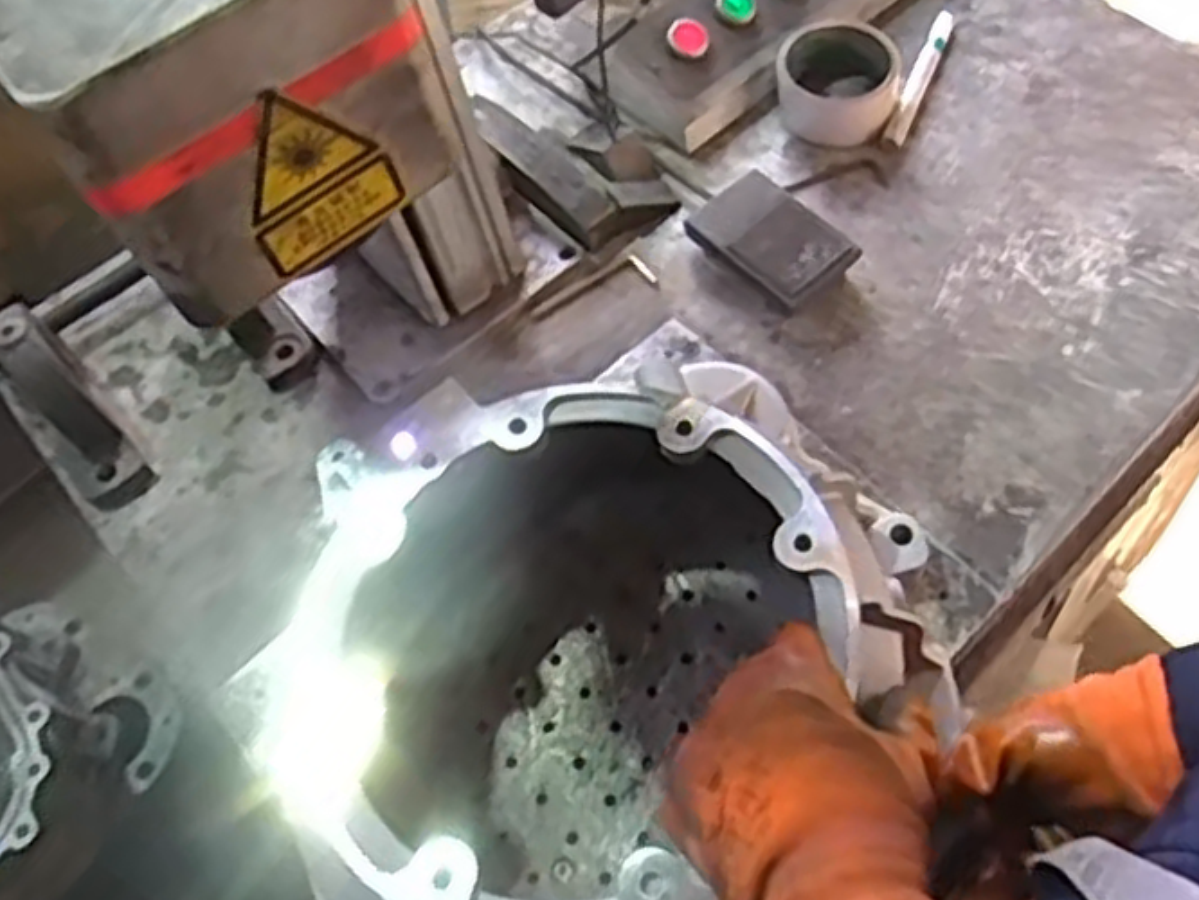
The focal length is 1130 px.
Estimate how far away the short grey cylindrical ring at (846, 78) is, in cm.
83.3
